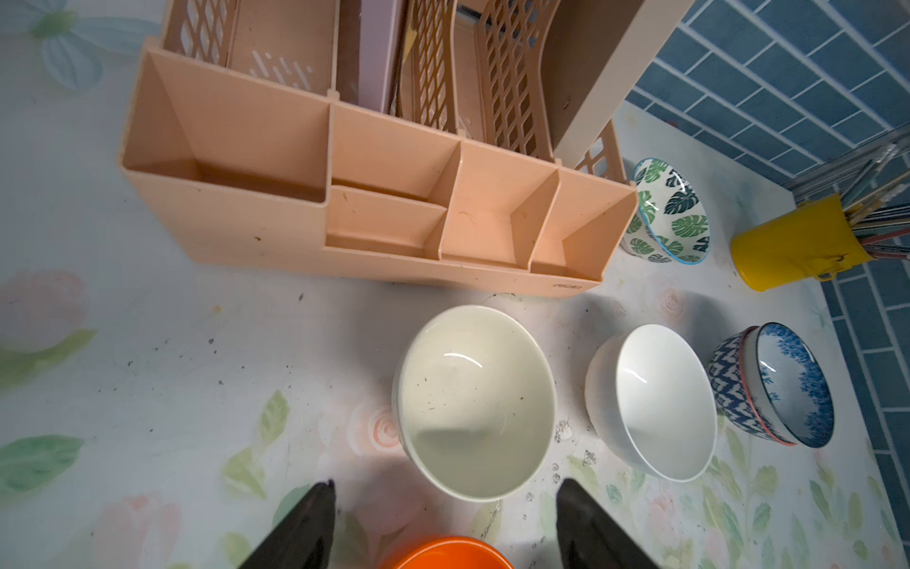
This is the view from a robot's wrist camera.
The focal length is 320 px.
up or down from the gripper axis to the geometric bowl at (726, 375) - down
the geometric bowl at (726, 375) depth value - 13.4 inches
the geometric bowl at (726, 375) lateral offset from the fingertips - 11.8 inches to the right
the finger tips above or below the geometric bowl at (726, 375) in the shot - below
